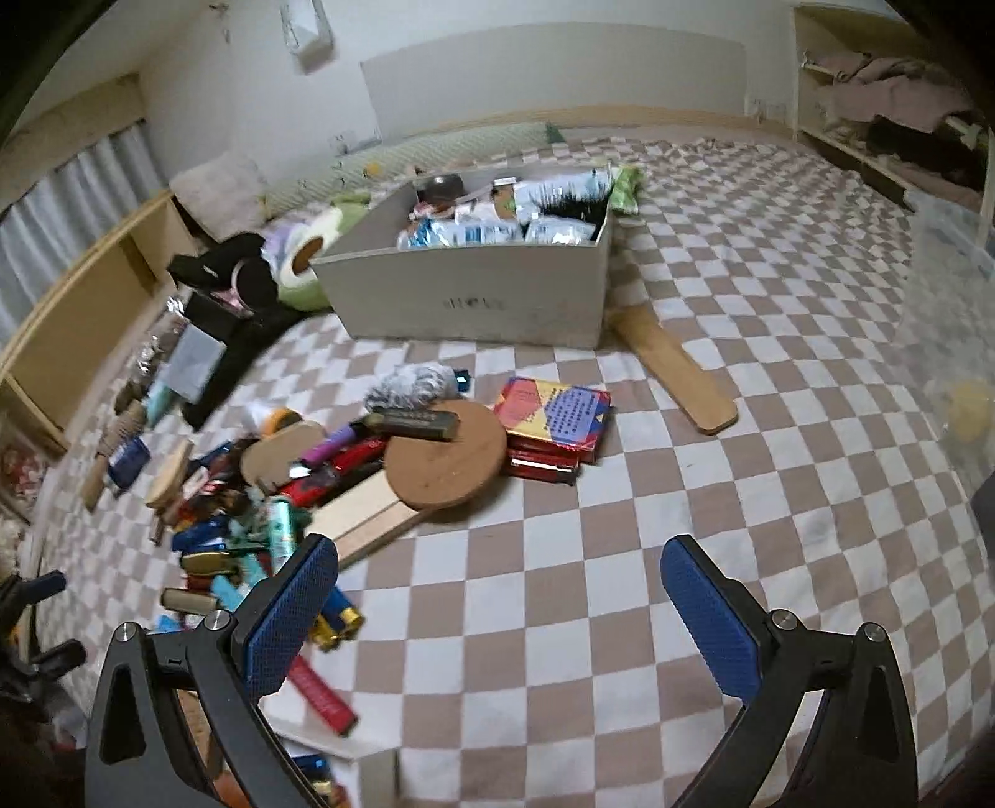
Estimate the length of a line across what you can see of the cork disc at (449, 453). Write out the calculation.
Real size: about 9.3 cm
Endpoints: (396, 495), (496, 417)
Size in the image = sqrt((496 - 396)^2 + (495 - 417)^2) = 127 px
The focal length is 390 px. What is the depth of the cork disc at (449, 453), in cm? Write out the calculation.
Distance = focal length * real size / size in the image = 390 * 9.3 / 127 = 28.6 cm
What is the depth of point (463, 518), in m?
0.268
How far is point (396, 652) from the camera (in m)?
0.213
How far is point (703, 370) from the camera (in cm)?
29.9
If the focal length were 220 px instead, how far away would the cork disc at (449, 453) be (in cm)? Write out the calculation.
Distance = focal length * real size / size in the image = 220 * 9.3 / 127 = 16.1 cm
